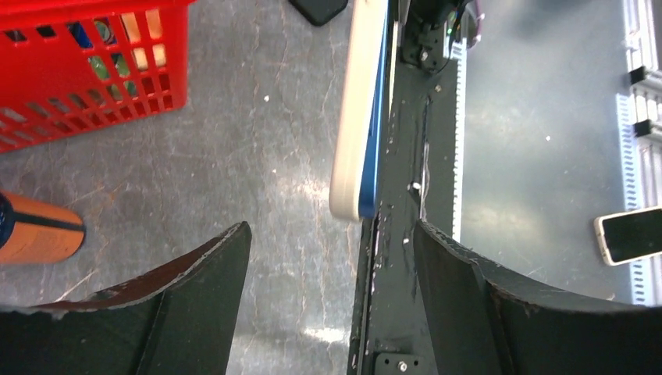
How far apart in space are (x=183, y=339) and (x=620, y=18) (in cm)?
96.0

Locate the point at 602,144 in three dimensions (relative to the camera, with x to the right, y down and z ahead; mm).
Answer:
(483, -80, 607)

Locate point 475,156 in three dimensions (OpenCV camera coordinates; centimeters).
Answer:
(21.6, -4.9, 52.2)

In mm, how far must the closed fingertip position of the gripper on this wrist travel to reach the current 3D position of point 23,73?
251

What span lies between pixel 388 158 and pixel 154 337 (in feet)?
1.414

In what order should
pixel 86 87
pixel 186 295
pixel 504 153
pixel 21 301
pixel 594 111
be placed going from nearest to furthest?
1. pixel 186 295
2. pixel 86 87
3. pixel 21 301
4. pixel 504 153
5. pixel 594 111

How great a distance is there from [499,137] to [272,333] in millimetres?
448

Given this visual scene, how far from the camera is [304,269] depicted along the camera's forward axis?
41.7cm

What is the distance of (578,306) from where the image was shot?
62mm

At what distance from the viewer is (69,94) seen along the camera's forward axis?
0.279 metres

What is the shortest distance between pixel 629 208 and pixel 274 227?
625 mm

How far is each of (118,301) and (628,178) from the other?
792 mm

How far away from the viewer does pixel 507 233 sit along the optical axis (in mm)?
510

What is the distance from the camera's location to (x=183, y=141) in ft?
1.329

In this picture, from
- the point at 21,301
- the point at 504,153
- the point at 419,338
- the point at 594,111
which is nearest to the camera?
the point at 21,301

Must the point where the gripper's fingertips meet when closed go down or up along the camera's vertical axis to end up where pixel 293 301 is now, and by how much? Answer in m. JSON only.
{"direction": "down", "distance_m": 0.118}

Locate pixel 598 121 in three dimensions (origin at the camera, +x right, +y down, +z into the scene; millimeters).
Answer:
(483, -123, 616)

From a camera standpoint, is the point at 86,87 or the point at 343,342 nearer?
the point at 86,87

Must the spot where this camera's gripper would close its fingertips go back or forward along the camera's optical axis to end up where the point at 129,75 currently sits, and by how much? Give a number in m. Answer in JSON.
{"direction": "forward", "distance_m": 0.136}

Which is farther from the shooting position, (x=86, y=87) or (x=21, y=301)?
(x=21, y=301)

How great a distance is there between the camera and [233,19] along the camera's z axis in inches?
17.88

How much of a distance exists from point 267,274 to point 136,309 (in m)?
0.352

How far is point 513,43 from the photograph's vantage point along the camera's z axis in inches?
23.38

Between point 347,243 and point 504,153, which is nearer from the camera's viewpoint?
point 347,243

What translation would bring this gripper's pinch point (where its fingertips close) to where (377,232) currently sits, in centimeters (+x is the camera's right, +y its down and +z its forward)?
(5.7, 4.1, 30.5)

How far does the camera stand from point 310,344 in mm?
402

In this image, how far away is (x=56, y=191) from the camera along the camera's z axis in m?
0.358
